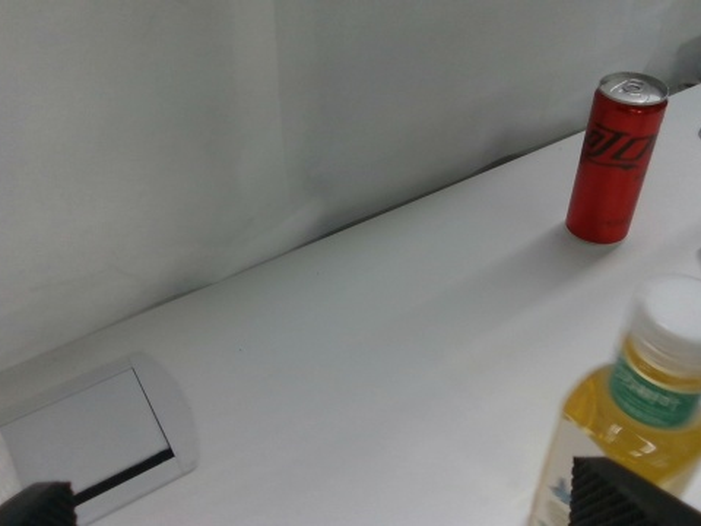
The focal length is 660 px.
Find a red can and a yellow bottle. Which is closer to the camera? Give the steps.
Red can: pixel (630, 101), depth ≈ 50.8 cm
Yellow bottle: pixel (633, 421), depth ≈ 26.7 cm
Compare the depths: 26.7 < 50.8
Closer to the camera: yellow bottle
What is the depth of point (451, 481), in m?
0.418
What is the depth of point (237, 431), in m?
0.457
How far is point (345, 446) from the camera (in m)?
0.443
